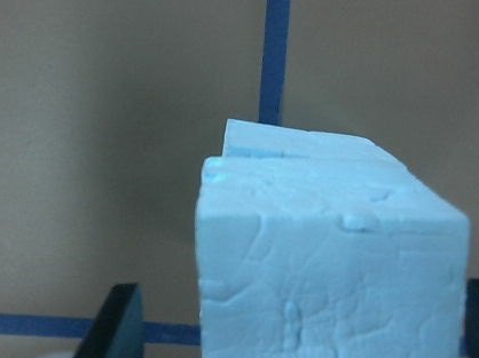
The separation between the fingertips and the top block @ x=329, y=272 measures 0.05 meters.
